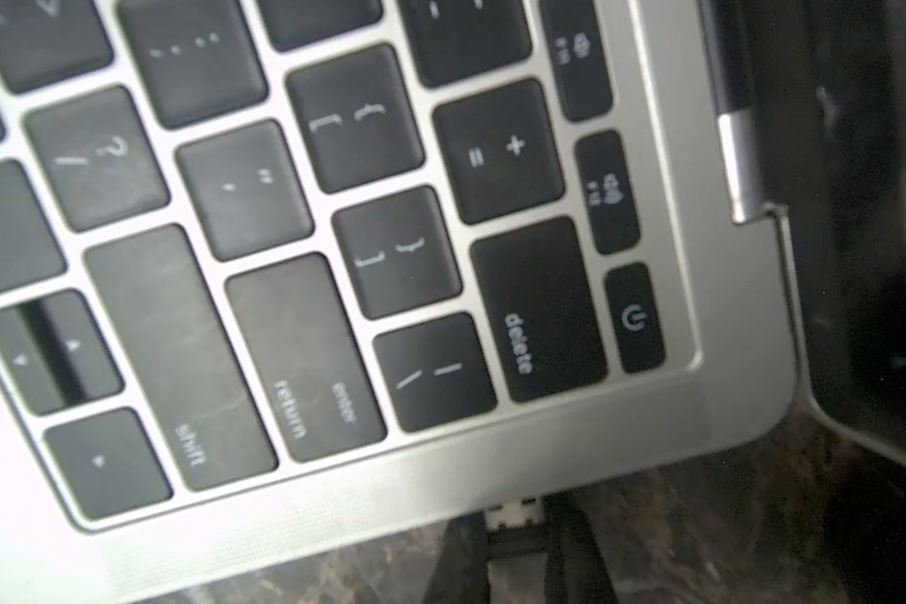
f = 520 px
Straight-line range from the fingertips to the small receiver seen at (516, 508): 7 millimeters.
